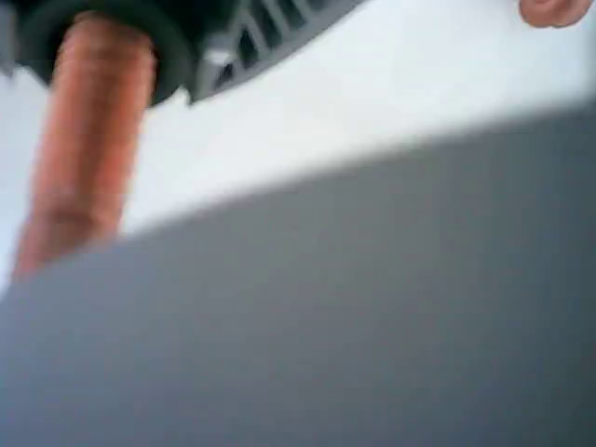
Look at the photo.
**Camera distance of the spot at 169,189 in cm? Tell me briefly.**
Somewhere near 33.5 cm.

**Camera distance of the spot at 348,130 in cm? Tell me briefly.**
Somewhere near 31.7 cm.

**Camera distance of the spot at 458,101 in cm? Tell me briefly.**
Somewhere near 31.0 cm.

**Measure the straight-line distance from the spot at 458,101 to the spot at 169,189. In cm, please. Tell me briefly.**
approx 22.8 cm

